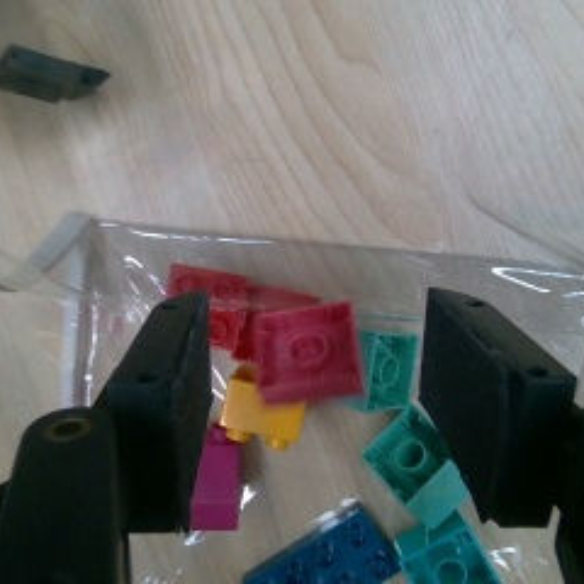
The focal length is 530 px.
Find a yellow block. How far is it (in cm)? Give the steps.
Position in the image: (251, 419)
Opposite edges: (225, 399), (303, 419)
Apparent size = sqrt((303 - 225)**2 + (419 - 399)**2) = 81 px
Real size ~ 3.1 cm
Depth = focal length * real size / apparent size = 530 * 3.1 / 81 = 20.3 cm
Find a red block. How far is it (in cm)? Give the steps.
Position in the image: (305, 339)
Opposite edges: (257, 360), (358, 347)
Apparent size = sqrt((358 - 257)**2 + (360 - 347)**2) = 102 px
Real size ~ 3.9 cm
Depth = focal length * real size / apparent size = 530 * 3.9 / 102 = 20.3 cm
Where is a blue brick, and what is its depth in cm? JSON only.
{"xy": [344, 553], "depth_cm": 22.6}
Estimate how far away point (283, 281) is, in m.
0.233
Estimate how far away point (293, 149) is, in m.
0.232
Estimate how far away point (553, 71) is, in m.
0.224
